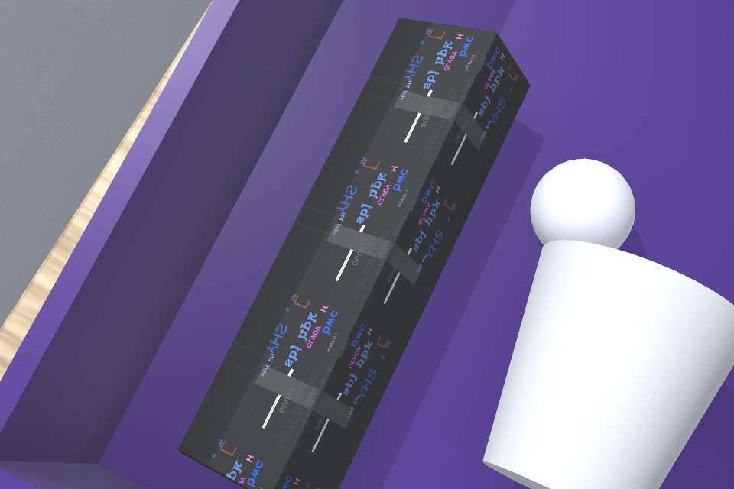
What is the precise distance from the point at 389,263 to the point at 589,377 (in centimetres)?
7.9

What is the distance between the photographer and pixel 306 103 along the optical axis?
1.383 feet

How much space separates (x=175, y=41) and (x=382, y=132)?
0.79m

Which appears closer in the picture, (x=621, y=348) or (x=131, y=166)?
(x=131, y=166)

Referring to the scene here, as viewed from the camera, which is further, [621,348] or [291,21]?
[291,21]

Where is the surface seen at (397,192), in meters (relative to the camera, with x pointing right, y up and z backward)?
(0.011, 0.019, -0.361)

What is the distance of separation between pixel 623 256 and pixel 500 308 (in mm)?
81

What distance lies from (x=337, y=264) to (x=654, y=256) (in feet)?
0.44

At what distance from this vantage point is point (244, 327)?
369mm

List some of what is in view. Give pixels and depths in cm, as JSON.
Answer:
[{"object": "ball", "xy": [582, 204], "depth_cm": 37.1}]

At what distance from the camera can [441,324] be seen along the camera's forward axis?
0.40 m

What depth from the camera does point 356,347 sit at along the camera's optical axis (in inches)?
13.80

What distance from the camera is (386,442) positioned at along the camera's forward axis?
391mm

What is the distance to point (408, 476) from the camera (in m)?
0.39

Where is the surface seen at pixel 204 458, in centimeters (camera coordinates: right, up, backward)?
(-5.7, -7.5, -35.3)

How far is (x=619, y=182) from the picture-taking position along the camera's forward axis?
0.38m

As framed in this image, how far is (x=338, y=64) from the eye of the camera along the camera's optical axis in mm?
425

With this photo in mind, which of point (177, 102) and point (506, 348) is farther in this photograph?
point (506, 348)
